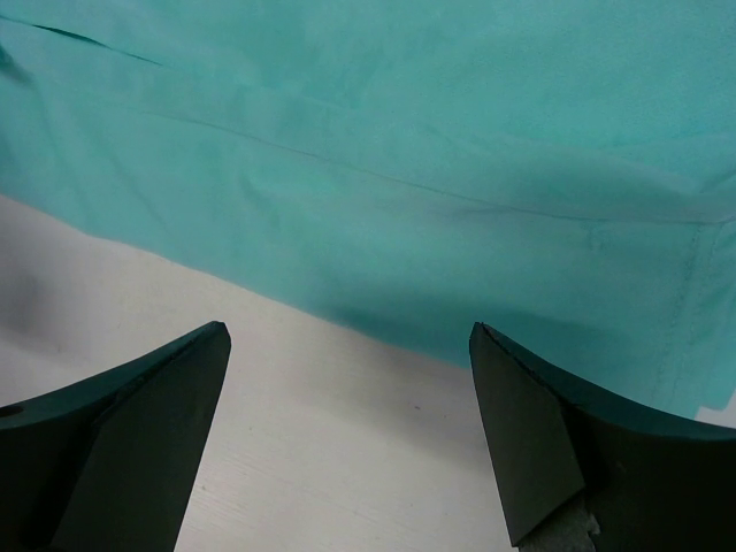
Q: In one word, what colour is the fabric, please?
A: Teal
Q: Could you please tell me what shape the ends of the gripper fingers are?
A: The gripper fingers taper to narrow, slightly rounded tips.
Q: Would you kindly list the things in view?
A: A piece of fabric, a pale flat surface and two dark gripper fingers are in view.
Q: For my depth test, please say which of the point at (191, 235) and the teal shirt near (403, 139) is the farther object.
A: The point at (191, 235).
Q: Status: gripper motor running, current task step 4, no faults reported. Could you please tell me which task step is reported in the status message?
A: The status message reports task step 4.
